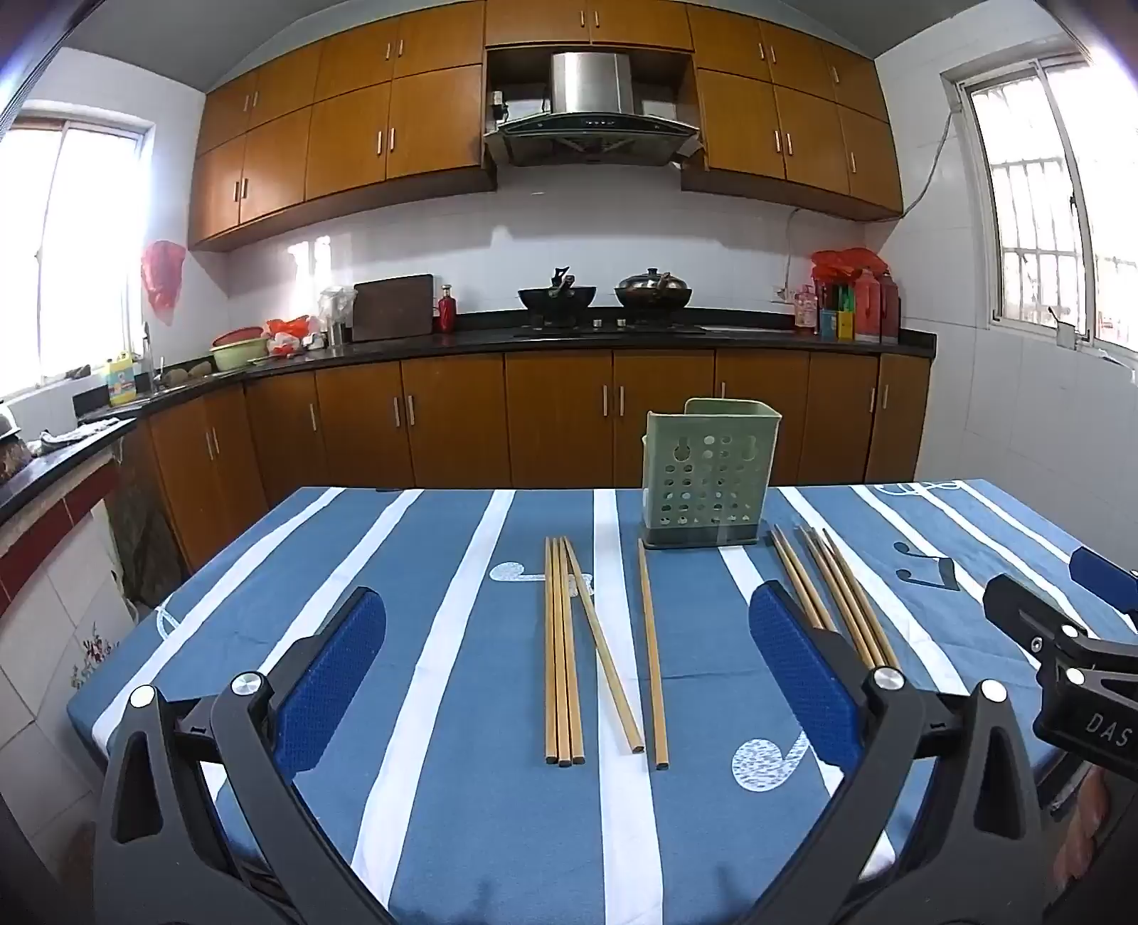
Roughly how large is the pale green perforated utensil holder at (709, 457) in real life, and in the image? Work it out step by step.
True span ≈ 15.4 cm
Edges: (711, 546), (712, 398)
Span in pixels = √((712 - 711)² + (546 - 398)²) = 148 px
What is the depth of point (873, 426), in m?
1.579
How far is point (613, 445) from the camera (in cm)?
158.6
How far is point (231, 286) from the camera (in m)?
1.809
